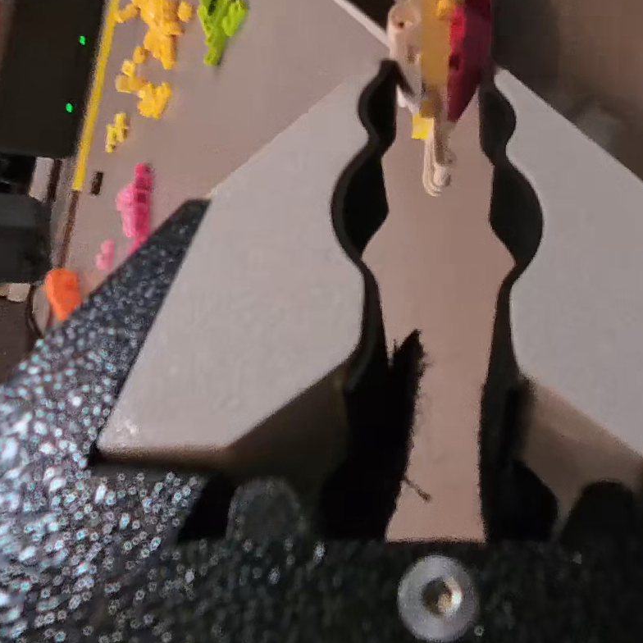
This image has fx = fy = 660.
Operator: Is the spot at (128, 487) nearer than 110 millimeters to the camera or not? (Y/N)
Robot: Y
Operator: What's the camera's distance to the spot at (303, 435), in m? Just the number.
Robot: 0.075
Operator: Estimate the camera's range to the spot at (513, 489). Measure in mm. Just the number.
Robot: 150
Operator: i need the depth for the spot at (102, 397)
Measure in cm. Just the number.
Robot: 7.7
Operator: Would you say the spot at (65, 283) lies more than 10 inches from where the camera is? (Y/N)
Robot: Y
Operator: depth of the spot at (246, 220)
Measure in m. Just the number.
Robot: 0.094
